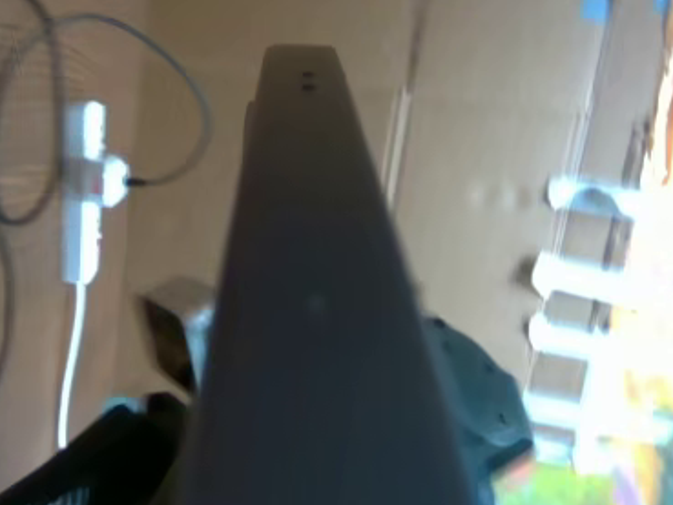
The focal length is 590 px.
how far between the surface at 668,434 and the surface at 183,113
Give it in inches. 41.8
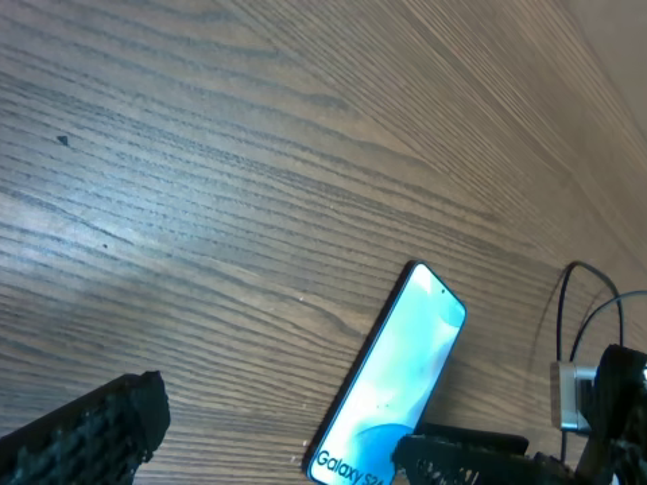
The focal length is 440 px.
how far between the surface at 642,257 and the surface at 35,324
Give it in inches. 28.3
